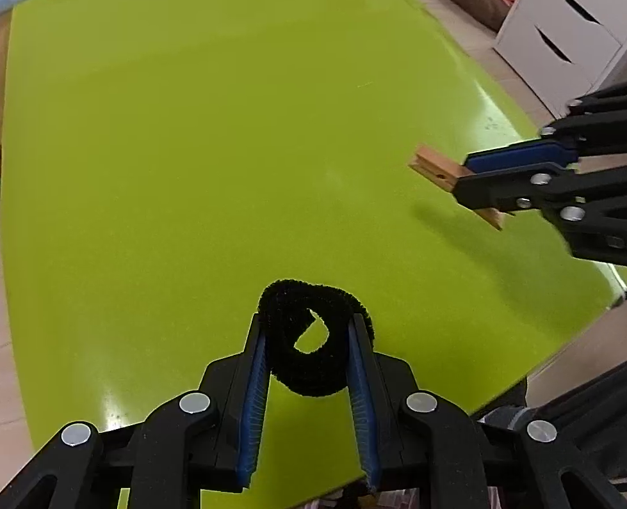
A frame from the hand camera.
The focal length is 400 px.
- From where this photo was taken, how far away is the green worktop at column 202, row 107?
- Depth: 0.274 m.
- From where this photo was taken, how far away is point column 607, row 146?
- Depth: 0.141 m.
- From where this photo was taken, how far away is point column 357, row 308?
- Depth: 0.120 m.
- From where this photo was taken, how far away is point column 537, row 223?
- Depth: 0.267 m.
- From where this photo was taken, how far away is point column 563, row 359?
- Depth: 0.639 m.
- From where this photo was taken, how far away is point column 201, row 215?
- Depth: 0.238 m.
